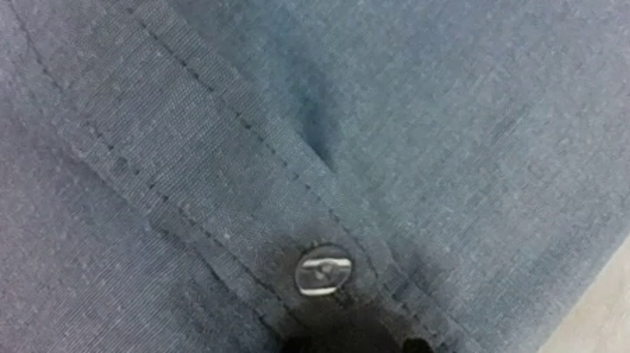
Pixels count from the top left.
Q: In the wrist camera image, which vertical direction is the grey cloth located at column 233, row 31 from the small pale button? Pick down or up.
A. down
B. up
A: B. up
Q: Is the small pale button narrow enough to go between the gripper's fingers at their full opening of 30 mm?
A. No
B. Yes
A: B. Yes
